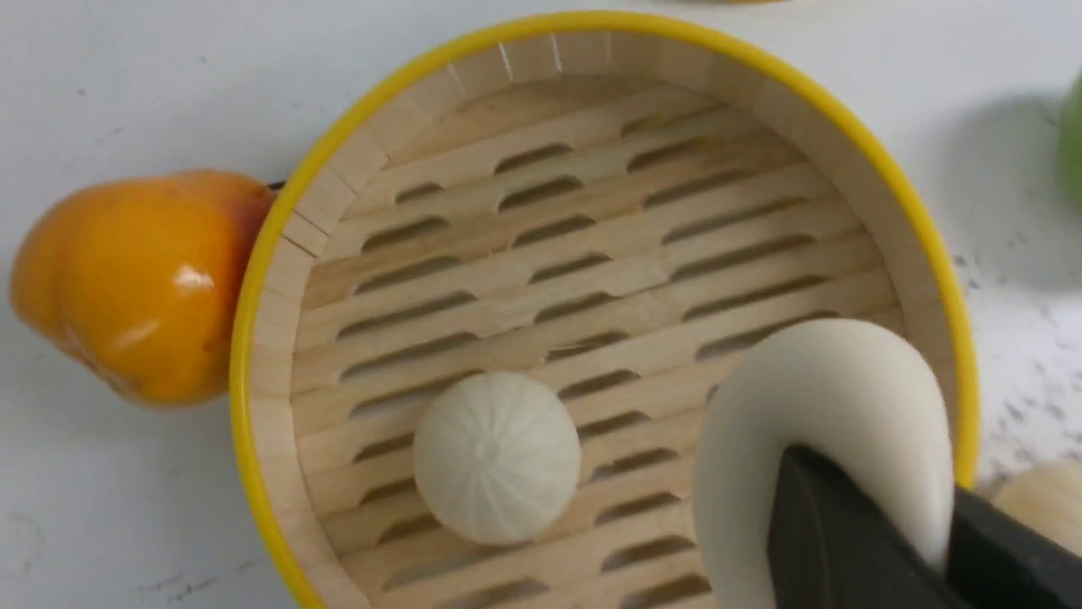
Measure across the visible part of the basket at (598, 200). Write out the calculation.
Physical size: about 21.4 cm
Opposite edges: (238, 310), (963, 310)
Size in pixels = 963 - 238 = 725 px
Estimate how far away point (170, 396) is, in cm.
24.1
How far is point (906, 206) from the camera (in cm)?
23.0
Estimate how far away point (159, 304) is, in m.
0.227
